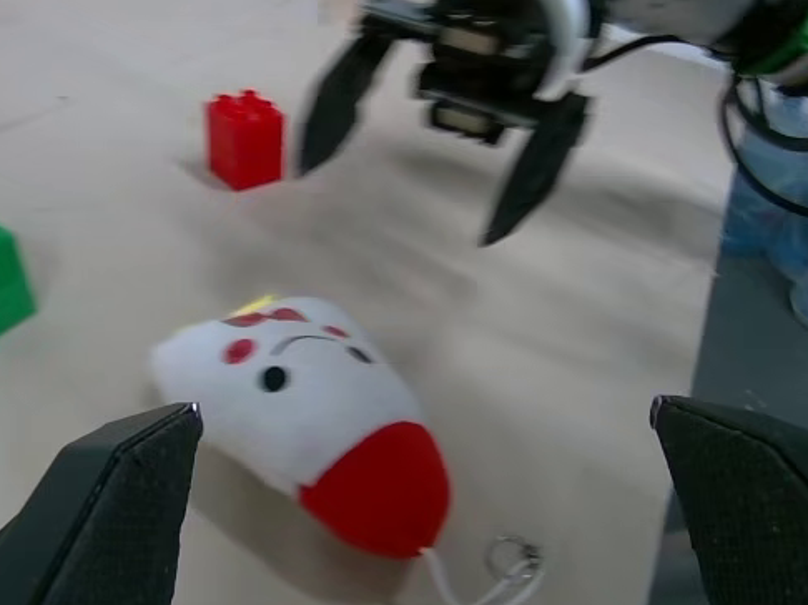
Measured across, the red cube comes to 41 mm.
From the lens, the red cube is about 333 mm away.
